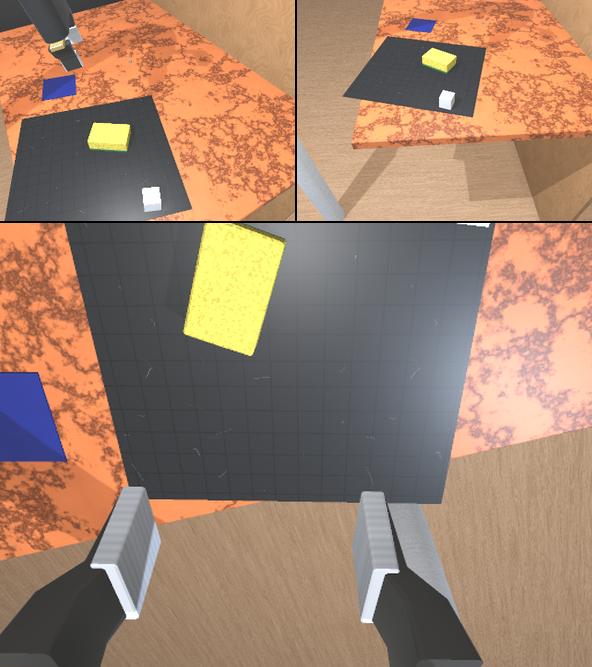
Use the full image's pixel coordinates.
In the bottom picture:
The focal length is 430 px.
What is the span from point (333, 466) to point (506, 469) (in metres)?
1.228

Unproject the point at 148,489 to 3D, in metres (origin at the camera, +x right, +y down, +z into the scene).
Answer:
(-0.169, 0.051, 0.494)

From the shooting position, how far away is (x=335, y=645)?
198.6 centimetres

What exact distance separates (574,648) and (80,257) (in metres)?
2.373

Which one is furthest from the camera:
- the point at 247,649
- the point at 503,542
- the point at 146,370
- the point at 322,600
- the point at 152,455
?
the point at 247,649

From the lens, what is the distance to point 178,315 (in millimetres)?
395

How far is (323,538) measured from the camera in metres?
1.674

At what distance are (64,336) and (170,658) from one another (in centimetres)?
205.7

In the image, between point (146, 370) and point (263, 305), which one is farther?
point (146, 370)

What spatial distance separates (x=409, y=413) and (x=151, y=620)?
6.204 feet

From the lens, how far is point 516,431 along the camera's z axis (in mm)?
440

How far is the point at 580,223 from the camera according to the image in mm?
347

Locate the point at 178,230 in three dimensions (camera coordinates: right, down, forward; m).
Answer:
(-0.098, -0.179, 0.360)

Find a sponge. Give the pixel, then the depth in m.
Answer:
[233, 285], 0.346 m

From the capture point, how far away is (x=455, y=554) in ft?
5.523

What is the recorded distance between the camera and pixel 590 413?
1.401 ft

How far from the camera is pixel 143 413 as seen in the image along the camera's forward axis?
17.55 inches

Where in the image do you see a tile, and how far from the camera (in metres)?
(26,421), 0.455 metres

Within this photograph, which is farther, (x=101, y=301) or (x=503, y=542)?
(x=503, y=542)
